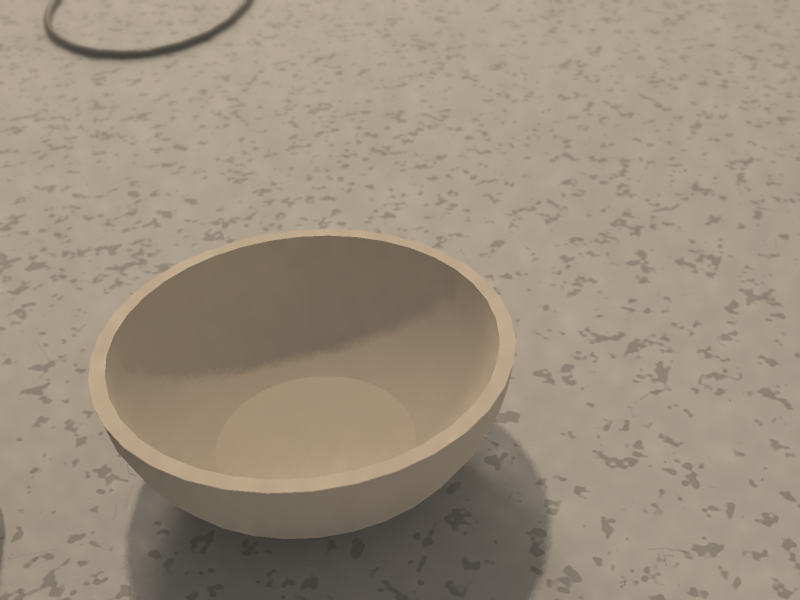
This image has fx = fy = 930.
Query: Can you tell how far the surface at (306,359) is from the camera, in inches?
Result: The surface at (306,359) has a depth from the camera of 8.5 in.
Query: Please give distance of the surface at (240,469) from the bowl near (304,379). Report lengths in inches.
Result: The distance separating the surface at (240,469) and the bowl near (304,379) is roughly 1.2 in.
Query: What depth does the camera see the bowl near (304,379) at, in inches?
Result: The estimated depth of the bowl near (304,379) from the camera is 8.5 in.
